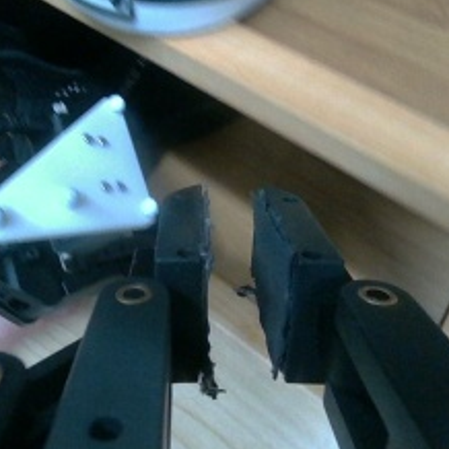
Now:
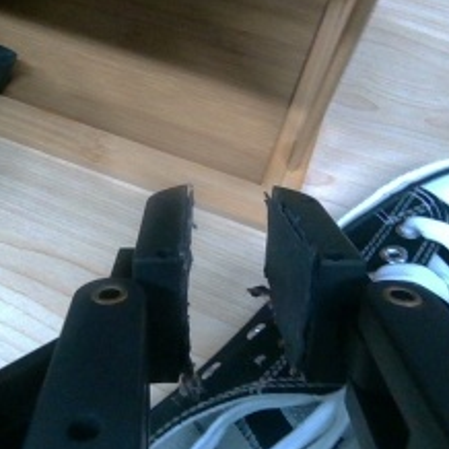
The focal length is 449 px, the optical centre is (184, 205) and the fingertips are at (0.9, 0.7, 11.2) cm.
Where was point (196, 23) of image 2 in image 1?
[360, 217]
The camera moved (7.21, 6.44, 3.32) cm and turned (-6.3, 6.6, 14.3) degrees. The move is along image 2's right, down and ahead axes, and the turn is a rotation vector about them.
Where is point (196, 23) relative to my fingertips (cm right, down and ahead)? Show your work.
Same point in image 1: (360, 217)
Lens distortion: small
Without the rotation = (360, 217) rotated by (6.3, -6.6, -14.3) degrees = (296, 132)
Shift in y = 132 - 23 = 109 px
Pixels from centre = 132 - 205 = -73 px
Depth = (focal length × move down - pixels from centre × move ahead) / shift = (449 × 6.44 - (-73) × 3.32) / 109 = (2891.56 - (-242.36)) / 109 = 3133.92 / 109 = 28.8 cm
Right of the camera = (x - centre x) × depth / focal length = (196 - 184) × 28.8 / 449 = 0.8 cm
Down from the camera = (y - centre y) × depth / focal length = (23 - 205) × 28.8 / 449 = -11.7 cm
From the fingertips = (right, down, depth) - fingertips = (0.8, -11.7, 28.8) - (0.9, 0.7, 11.2) = (-0.1, -12.4, 17.6) cm
Would closing now pinch that exact spot? no
